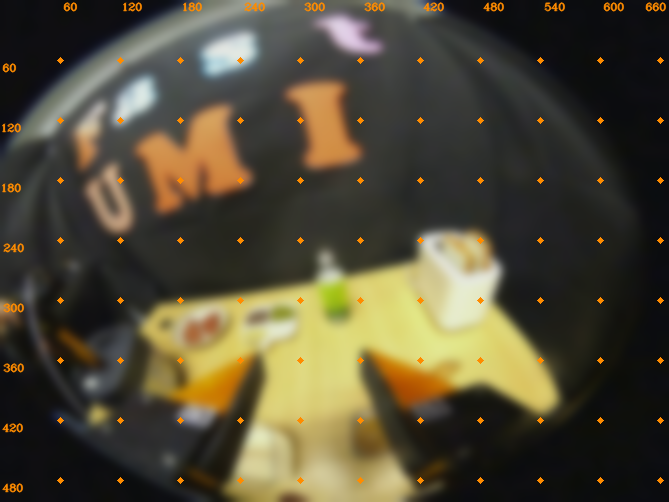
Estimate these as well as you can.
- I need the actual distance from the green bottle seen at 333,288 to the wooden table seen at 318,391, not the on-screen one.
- Around 24.9 cm.
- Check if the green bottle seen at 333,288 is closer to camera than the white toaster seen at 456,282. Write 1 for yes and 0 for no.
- 0
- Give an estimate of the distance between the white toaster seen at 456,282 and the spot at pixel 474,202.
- Around 47.7 cm.
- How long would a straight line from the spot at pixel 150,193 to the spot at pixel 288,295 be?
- Around 61.6 cm.
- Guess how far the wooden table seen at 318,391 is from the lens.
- Around 35.0 cm.
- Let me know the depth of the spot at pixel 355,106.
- Around 50.5 cm.
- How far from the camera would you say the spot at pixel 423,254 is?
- Around 52.2 cm.
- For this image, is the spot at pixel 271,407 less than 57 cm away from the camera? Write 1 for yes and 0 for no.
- 1
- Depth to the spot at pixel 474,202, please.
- Around 66.2 cm.
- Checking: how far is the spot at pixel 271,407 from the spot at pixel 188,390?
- Around 35.7 cm.
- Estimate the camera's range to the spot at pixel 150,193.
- Around 52.6 cm.
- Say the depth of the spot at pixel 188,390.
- Around 7.4 cm.
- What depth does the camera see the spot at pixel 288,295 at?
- Around 68.4 cm.
